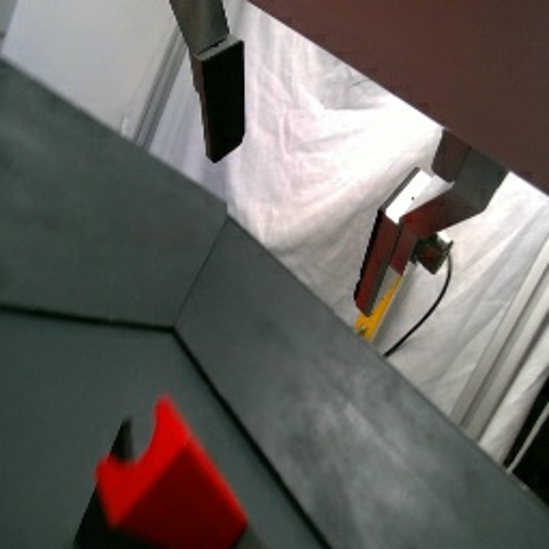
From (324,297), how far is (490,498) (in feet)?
1.117

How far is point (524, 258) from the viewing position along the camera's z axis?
0.497 metres

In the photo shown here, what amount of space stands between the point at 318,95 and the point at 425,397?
20.45 inches

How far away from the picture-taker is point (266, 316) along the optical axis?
20.79 inches

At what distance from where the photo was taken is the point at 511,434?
0.444 metres

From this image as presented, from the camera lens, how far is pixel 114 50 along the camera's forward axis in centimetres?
92.1

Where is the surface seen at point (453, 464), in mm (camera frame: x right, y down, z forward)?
(224, 170, 402)

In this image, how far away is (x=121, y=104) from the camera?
98.4 cm

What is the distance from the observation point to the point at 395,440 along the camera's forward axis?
41.8 centimetres

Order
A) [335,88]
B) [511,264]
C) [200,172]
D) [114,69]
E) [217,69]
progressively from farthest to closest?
[114,69], [200,172], [335,88], [511,264], [217,69]

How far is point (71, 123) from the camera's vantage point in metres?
0.422

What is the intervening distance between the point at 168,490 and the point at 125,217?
375 millimetres

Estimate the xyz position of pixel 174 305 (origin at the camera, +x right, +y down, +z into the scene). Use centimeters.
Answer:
(-14.7, 3.4, 53.0)

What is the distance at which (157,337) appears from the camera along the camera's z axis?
19.21 inches

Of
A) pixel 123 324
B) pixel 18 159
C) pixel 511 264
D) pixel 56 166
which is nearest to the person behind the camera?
pixel 18 159

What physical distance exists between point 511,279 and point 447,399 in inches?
6.60

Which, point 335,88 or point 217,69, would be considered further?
point 335,88

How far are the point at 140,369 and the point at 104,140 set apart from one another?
24.1cm

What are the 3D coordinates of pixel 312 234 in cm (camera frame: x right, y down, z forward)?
(8.5, -6.1, 65.3)

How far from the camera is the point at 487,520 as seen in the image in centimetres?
36.9

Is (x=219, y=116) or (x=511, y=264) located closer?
(x=219, y=116)

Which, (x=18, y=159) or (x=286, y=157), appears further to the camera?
(x=286, y=157)

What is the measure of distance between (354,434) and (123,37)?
96.9 centimetres
